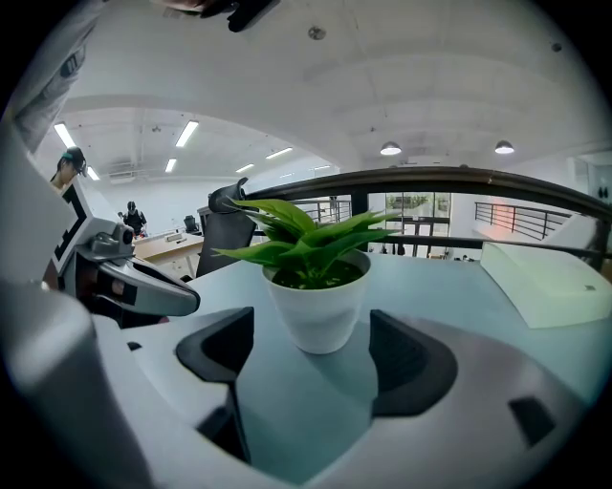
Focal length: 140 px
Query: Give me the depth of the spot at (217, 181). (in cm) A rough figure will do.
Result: Looks like 581 centimeters.
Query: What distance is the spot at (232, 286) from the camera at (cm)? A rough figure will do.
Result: 30 centimeters, roughly.
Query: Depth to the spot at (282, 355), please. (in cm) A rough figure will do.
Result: It's about 14 centimeters away.
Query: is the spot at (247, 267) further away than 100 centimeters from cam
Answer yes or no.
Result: no
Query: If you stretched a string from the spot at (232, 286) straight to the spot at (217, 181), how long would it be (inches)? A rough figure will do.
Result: ~297 inches
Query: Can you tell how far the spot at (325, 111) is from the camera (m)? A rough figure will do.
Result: 2.98 meters.
